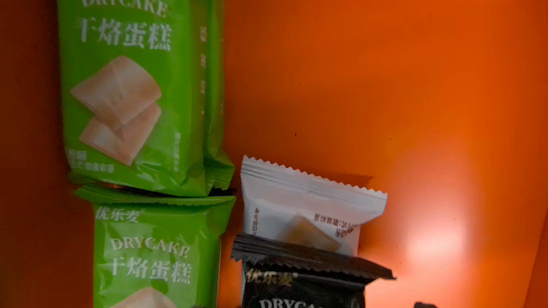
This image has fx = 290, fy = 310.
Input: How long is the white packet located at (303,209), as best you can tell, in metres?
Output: Approximately 0.046 metres.
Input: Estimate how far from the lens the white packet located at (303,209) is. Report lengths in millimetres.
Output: Depth: 110 millimetres.
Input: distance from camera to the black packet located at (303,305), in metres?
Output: I'd say 0.098 metres.
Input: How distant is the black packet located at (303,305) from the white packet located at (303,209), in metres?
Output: Somewhere around 0.030 metres.
